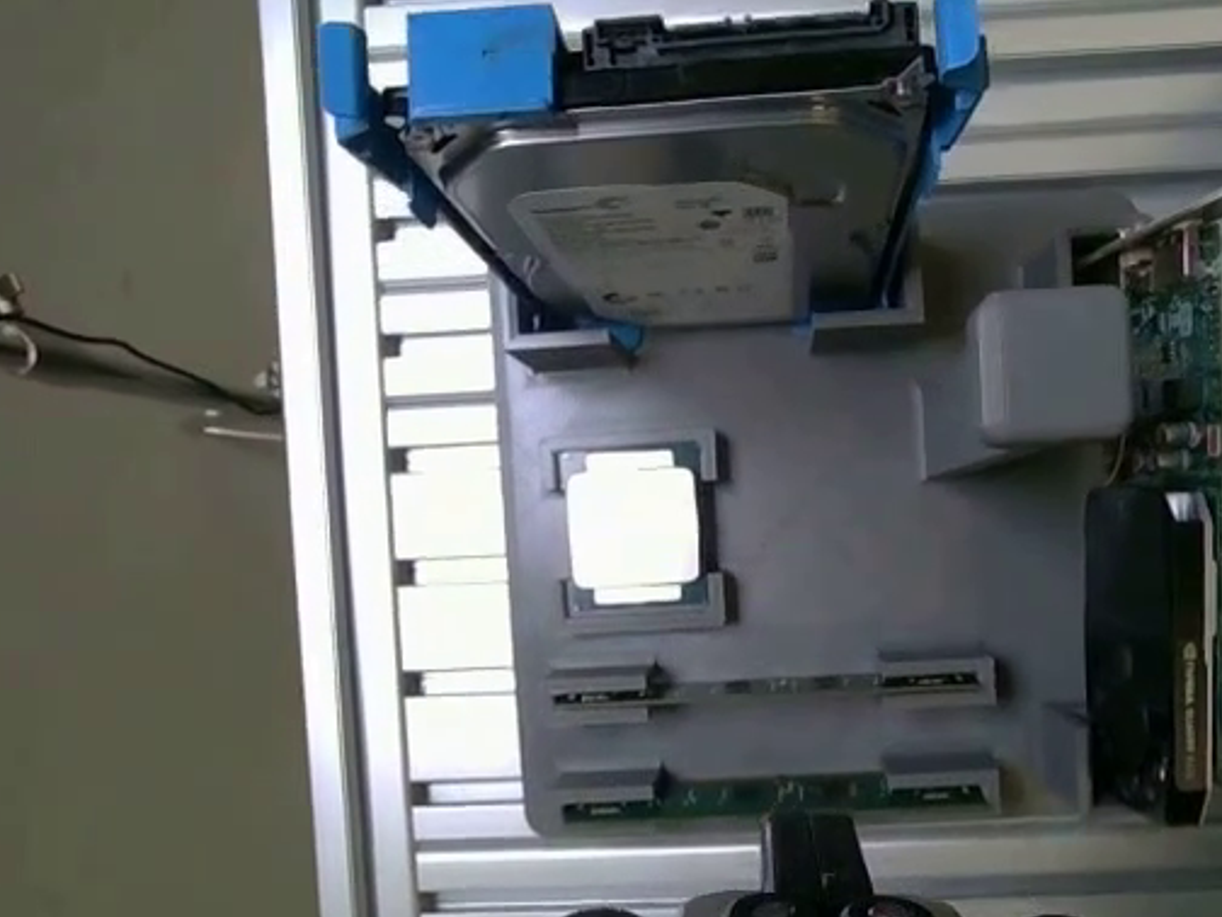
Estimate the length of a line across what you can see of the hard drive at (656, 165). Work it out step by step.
True span ≈ 11.1 cm
Edges: (381, 170), (936, 160)
Apparent span = √((936 - 381)² + (170 - 160)²) = 555 px
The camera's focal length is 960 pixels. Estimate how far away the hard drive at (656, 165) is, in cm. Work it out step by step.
Depth = focal length × true span / apparent span = 960 × 11.1 / 555 = 19.2 cm
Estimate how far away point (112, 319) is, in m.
1.256
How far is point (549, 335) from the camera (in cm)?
28.6
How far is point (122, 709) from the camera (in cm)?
129.1
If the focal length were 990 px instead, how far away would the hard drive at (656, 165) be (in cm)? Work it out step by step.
Depth = focal length × true span / apparent span = 990 × 11.1 / 555 = 19.8 cm
